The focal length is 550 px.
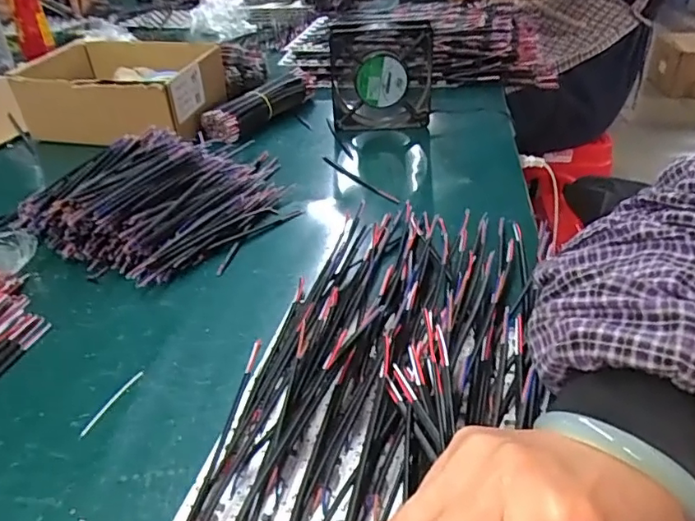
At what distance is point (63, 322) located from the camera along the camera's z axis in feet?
1.375

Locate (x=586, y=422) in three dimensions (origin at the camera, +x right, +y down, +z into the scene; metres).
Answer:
(0.100, 0.068, 0.235)

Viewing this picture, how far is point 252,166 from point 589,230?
36.7 centimetres

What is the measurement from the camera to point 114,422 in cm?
33.3

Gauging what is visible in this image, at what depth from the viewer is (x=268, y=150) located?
662 millimetres

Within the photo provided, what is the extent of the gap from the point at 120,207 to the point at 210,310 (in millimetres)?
141

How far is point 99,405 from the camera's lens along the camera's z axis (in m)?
0.345

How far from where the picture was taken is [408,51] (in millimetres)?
825

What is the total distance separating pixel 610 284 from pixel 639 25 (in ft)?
3.670

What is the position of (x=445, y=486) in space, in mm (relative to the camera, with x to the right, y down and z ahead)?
(37, 86, 212)

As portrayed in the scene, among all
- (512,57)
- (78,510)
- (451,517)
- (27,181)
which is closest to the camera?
(451,517)

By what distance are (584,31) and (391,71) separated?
70.2 centimetres

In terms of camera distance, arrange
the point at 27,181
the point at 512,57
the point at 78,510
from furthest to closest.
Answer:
the point at 512,57 → the point at 27,181 → the point at 78,510

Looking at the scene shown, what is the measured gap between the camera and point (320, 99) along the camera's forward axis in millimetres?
811

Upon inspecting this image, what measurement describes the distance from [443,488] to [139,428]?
0.199 metres

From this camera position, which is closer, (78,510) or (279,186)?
(78,510)

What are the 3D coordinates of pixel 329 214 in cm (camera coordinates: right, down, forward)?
(-1.8, -4.5, 53.4)

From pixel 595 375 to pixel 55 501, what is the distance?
281 mm

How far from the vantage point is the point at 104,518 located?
0.918 feet

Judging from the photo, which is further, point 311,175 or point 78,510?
point 311,175

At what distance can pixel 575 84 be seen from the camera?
115.2cm

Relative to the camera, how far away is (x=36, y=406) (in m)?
0.346

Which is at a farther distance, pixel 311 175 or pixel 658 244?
pixel 311 175
